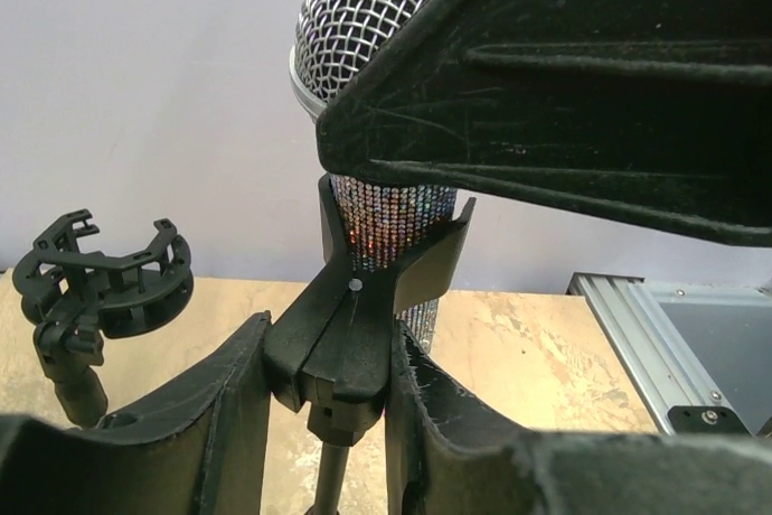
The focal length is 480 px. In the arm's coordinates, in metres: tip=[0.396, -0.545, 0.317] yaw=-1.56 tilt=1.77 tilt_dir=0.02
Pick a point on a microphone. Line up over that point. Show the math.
Microphone: at (357, 10)
Spot straight below the gripper: (330, 329)
Error right in the image ≈ 0.002 m
Error up in the image ≈ 0.001 m
Image right, in the arm's axes = (cos(yaw), sin(yaw)) = (cos(-1.56), sin(-1.56)) = (0.011, -1.000)
Image up, in the arm's axes = (-sin(yaw), cos(yaw)) = (1.000, 0.011)
Move = error right × image right + error up × image up = 0.002 × (0.011, -1.000) + 0.001 × (1.000, 0.011) = (0.001, -0.002) m
Target = tip + move = (0.396, -0.545) + (0.001, -0.002) = (0.397, -0.547) m
Distance to move = √(0.001² + (-0.002)²) = 0.002 m
Lined up before moving (within 0.02 m)? 0.002 < 0.02, so yes
